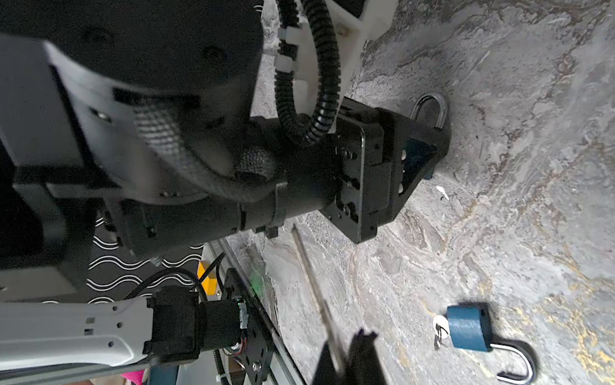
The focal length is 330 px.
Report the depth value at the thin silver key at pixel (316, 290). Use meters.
0.372 m from the camera.

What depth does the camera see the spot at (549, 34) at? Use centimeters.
Approximately 17.4 cm.

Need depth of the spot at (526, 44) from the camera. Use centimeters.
Approximately 18.6 cm.

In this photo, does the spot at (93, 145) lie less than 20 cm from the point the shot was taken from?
Yes

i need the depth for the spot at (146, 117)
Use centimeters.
Maybe 8.8 cm.

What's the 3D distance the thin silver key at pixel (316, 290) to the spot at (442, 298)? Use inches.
About 6.7 in, straight-line.

